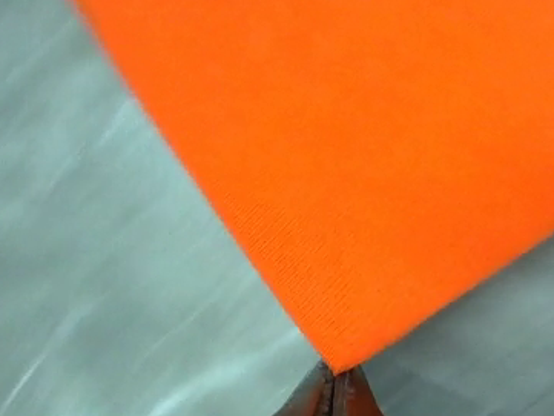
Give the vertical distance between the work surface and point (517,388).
0.0 inches.
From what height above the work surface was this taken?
5.5 inches.
